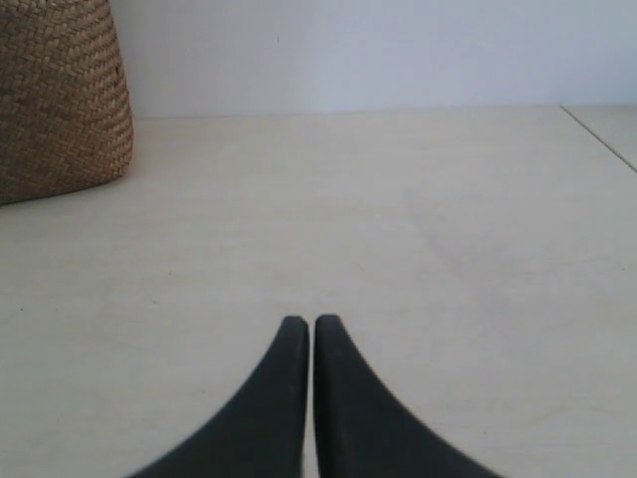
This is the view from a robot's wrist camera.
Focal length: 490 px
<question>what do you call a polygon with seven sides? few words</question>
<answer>A heptagon</answer>
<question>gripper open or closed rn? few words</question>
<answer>Almost fully closed</answer>
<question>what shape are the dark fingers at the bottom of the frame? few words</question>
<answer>Tapered, narrowing toward the tips</answer>
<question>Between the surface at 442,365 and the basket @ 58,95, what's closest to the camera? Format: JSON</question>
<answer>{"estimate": "surface at 442,365"}</answer>
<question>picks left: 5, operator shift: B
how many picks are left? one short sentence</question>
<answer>There are 5 picks left.</answer>
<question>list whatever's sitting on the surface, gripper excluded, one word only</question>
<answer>Basket</answer>
